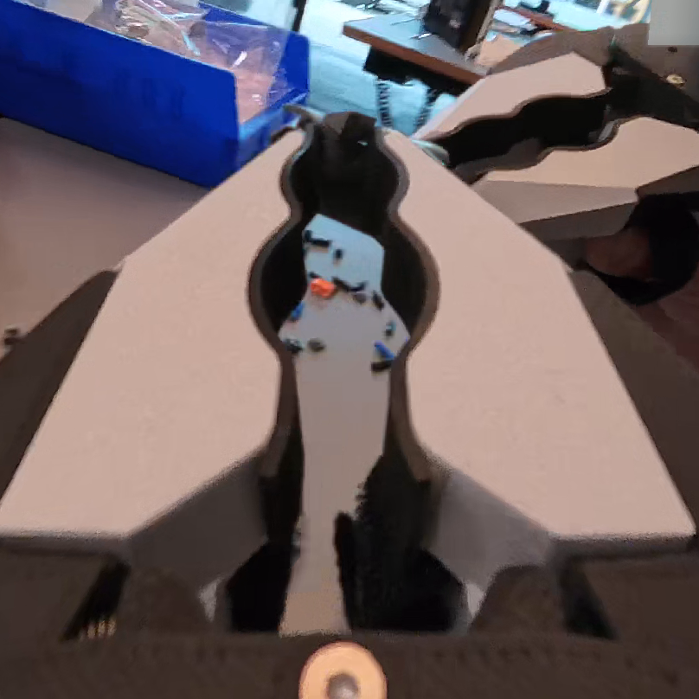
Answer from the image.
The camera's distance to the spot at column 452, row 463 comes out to 2.9 in.
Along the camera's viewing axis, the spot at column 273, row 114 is 23.1 in out.
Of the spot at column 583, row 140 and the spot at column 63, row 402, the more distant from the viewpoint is the spot at column 583, row 140.
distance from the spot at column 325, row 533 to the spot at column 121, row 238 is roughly 9.7 in
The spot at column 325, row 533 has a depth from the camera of 12.7 in.
